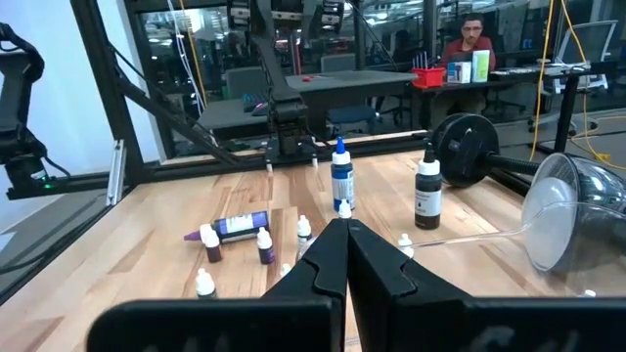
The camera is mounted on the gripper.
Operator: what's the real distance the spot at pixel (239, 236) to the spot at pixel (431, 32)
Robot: 353.0cm
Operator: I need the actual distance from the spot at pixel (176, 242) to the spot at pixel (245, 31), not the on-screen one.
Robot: 34.9cm
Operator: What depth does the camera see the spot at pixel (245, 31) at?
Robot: 51.5cm
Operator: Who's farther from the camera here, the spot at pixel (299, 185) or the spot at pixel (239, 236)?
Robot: the spot at pixel (299, 185)
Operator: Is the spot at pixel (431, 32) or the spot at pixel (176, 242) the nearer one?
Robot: the spot at pixel (176, 242)
